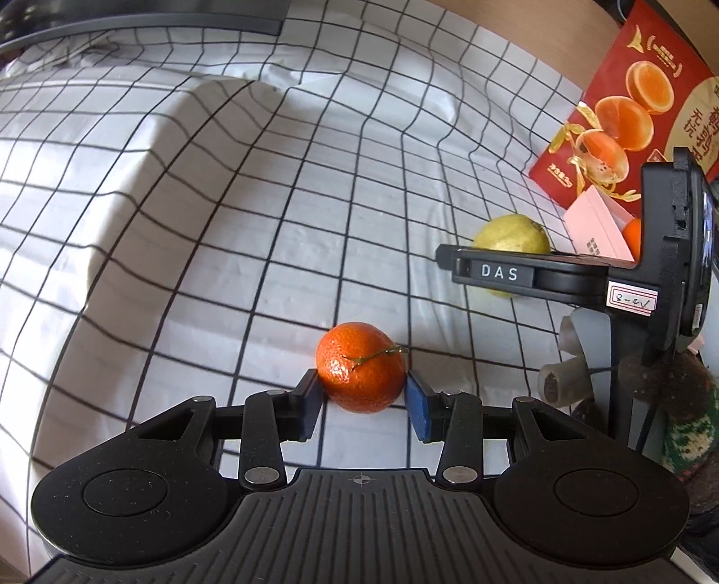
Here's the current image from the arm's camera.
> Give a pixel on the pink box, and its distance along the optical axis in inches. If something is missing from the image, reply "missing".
(595, 224), 13 inches
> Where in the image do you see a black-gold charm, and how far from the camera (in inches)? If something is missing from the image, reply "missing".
missing
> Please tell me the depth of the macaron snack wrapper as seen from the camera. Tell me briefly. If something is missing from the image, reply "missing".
missing
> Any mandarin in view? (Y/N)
Y
